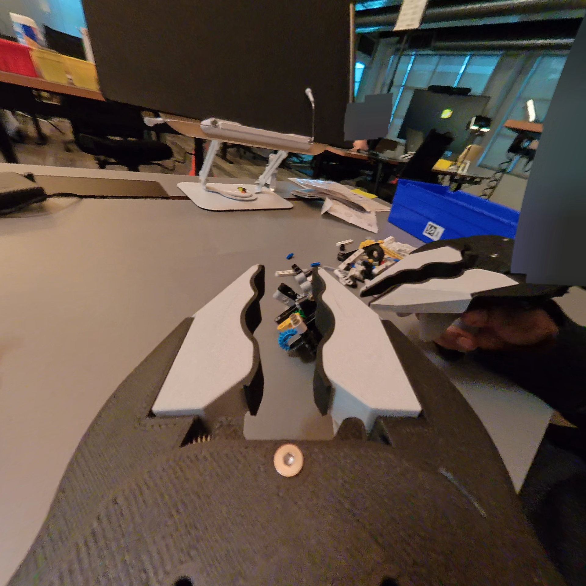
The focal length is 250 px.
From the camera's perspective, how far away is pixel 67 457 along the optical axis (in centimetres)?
13.7

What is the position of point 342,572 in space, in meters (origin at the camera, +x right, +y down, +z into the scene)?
(0.008, 0.043, 0.038)

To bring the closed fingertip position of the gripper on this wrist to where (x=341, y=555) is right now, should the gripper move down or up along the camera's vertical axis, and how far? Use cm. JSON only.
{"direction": "down", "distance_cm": 5.6}

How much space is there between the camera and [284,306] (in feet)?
0.92

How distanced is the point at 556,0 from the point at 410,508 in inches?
244.13

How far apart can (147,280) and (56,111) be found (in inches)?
67.57

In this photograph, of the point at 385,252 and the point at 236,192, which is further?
the point at 236,192

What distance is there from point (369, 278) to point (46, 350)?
359 mm

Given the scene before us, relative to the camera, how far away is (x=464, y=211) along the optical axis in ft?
1.59

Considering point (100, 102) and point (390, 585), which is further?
point (100, 102)

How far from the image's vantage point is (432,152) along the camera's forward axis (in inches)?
86.49

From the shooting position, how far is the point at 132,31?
1.022 ft

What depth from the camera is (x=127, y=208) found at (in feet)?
1.31

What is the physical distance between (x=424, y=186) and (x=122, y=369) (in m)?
0.76

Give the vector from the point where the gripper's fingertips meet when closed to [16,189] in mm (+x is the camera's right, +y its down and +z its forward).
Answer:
(-354, -117, 162)

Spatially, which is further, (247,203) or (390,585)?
(247,203)

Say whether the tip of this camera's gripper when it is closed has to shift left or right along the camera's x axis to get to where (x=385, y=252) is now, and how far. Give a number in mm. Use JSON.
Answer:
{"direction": "right", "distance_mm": 168}

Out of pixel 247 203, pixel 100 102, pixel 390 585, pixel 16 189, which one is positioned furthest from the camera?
pixel 100 102

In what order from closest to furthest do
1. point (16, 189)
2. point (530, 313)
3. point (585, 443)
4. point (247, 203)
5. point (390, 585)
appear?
point (390, 585) → point (530, 313) → point (585, 443) → point (16, 189) → point (247, 203)

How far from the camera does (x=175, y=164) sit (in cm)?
314.3

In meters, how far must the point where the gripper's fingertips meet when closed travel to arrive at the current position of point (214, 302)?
0.06

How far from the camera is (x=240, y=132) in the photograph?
40.2cm

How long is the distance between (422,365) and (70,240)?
39.2 cm

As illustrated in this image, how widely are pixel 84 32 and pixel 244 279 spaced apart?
86.35 inches

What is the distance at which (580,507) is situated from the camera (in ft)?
0.56

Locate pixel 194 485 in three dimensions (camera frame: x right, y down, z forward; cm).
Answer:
(-1.9, 3.6, 4.6)

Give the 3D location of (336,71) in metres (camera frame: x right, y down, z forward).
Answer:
(0.087, -0.443, 0.492)
